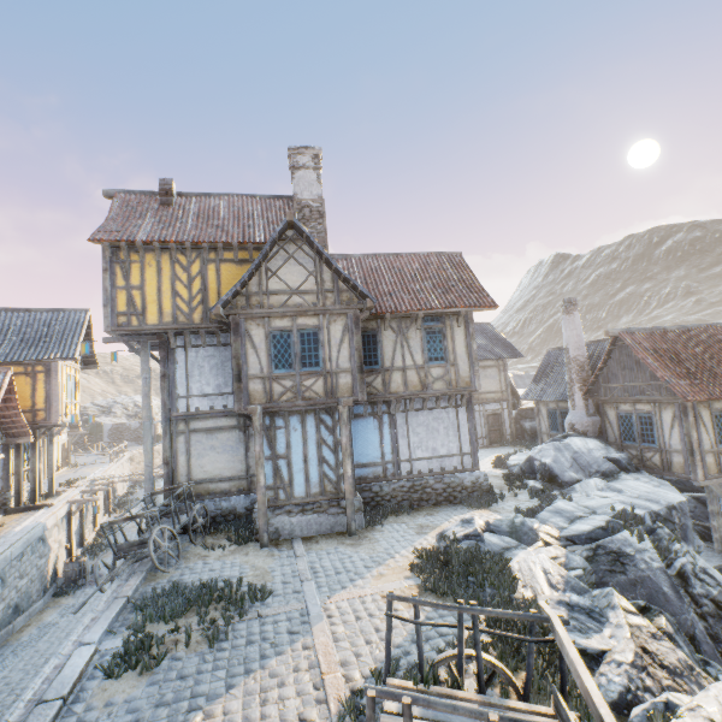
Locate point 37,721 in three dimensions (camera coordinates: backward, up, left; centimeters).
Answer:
(-524, -495, 445)

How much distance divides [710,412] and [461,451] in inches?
378

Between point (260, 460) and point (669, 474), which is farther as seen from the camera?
point (669, 474)

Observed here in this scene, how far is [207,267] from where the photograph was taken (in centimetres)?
1360

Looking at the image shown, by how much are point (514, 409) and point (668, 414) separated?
563 inches

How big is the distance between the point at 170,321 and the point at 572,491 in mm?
15245

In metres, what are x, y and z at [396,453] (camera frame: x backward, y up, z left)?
(-14.18, -3.36, -1.29)

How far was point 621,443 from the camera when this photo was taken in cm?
1745

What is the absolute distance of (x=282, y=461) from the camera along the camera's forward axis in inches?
473

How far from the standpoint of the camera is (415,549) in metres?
9.85

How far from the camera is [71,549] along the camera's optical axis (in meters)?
18.6

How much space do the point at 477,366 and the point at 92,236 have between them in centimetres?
1406

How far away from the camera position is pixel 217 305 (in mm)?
11376

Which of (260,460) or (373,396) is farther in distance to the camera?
(373,396)

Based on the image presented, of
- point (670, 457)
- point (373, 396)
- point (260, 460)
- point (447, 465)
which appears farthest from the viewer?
point (670, 457)

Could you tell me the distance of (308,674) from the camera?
19.6ft

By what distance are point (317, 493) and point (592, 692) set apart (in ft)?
31.5

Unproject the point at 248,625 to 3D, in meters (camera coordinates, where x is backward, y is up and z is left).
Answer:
(-7.39, -5.06, 2.16)

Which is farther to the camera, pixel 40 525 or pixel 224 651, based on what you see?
pixel 40 525

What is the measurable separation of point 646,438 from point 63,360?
86.8 feet

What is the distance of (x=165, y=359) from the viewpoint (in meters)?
13.7

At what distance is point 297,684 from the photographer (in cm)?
579

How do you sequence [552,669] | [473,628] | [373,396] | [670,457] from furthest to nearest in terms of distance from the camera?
[670,457] → [373,396] → [552,669] → [473,628]
